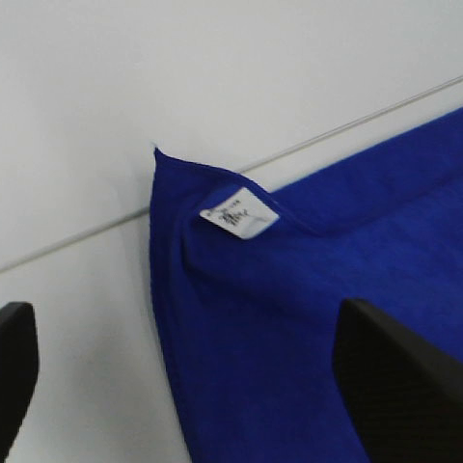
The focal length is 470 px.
Q1. I need the approach-axis distance from the fingertips to the royal-blue towel seen at (x=390, y=227). Give it in meters.
A1. 0.14

Q2. Figure out whether the royal-blue towel seen at (x=390, y=227) lies left or right of the hand.
A2. right

